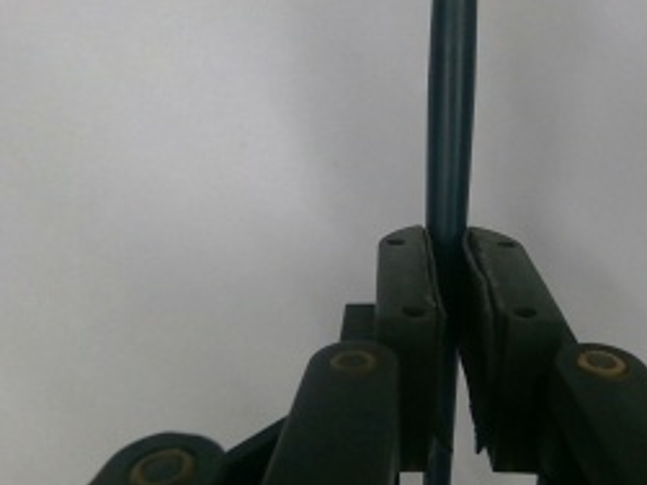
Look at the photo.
Q1. Is the spot at column 596, row 166 farther from the camera than the spot at column 83, row 416? Return a boolean.
A1. false

Q2. I want to know how far the spot at column 328, row 81 is from the camera.
A2. about 143 mm

Q3. What's the distance from my viewpoint to the spot at column 320, row 145?
A3. about 143 mm

Q4. Find the distance between the spot at column 39, row 217 and the camera.
A4. about 154 mm

Q5. Estimate the real-world distance between the spot at column 635, row 238 and the spot at column 96, row 305.
A5. about 139 mm

Q6. If you stretched a string from the spot at column 83, row 416 straight to the spot at column 39, row 217, how long would it be?
A6. about 52 mm

Q7. What depth does the camera see the spot at column 96, row 305 at?
A7. about 152 mm

